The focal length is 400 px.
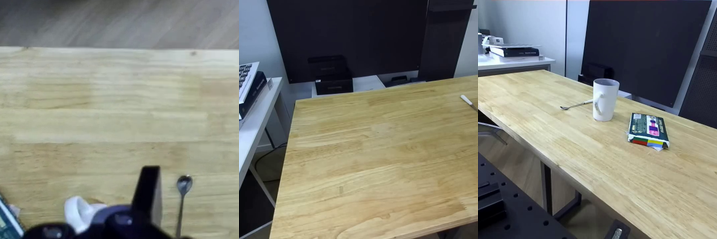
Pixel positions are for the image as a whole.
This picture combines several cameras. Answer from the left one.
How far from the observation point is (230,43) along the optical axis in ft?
4.05

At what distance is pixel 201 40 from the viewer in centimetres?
124.2

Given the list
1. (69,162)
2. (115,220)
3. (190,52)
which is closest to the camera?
(115,220)

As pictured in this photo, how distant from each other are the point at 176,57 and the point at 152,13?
0.71 meters

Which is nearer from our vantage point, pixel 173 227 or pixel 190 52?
pixel 190 52

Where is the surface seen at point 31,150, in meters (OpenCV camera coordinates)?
(-0.124, 0.046, 0.617)

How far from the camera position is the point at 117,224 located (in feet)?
0.37

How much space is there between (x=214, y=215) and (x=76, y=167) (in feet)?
0.74

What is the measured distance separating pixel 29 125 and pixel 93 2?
743mm

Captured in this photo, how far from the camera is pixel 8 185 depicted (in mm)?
629

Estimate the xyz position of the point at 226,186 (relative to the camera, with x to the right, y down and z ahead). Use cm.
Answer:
(16.6, 10.5, 60.6)

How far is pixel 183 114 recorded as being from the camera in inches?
23.31

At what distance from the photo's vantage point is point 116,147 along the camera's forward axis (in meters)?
0.61

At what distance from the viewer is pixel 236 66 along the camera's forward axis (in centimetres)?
57.4

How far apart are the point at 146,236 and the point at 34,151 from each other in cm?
52.6

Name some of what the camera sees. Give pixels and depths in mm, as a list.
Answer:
- spoon (180, 203): 616 mm
- mug (78, 212): 530 mm

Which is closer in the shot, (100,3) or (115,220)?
(115,220)

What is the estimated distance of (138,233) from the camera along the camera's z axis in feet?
0.36
